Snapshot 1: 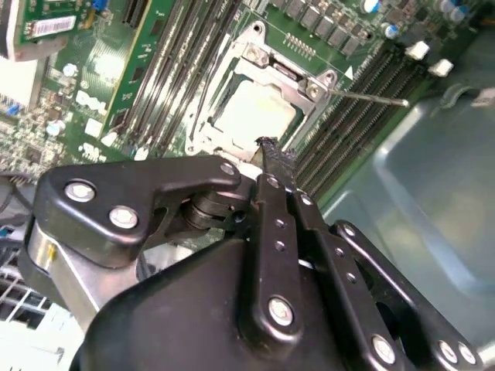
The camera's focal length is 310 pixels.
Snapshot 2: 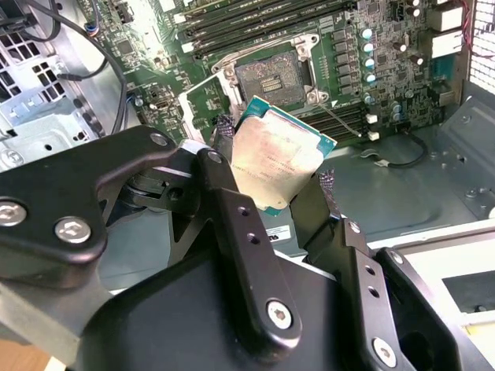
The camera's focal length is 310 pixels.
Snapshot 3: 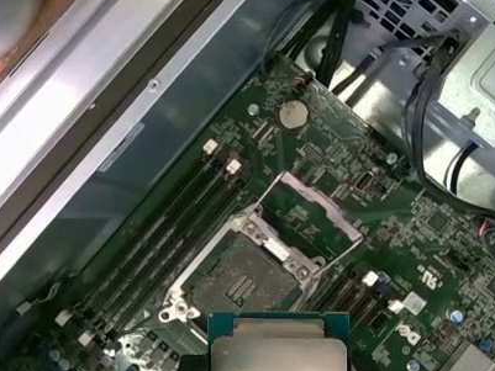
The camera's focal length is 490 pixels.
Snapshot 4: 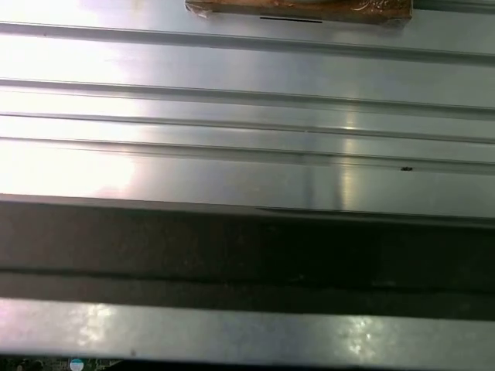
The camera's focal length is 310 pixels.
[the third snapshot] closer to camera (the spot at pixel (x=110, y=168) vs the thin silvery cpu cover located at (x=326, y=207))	the spot at pixel (x=110, y=168)
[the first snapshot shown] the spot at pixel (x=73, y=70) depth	19.7 centimetres
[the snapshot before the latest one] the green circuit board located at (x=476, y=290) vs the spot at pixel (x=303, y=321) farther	the green circuit board located at (x=476, y=290)
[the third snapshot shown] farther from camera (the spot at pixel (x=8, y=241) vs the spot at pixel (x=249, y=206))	the spot at pixel (x=249, y=206)
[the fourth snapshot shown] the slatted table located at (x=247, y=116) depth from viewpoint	22.0 centimetres
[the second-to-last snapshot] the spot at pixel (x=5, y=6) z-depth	32.9 centimetres
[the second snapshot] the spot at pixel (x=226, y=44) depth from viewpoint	28.1 centimetres
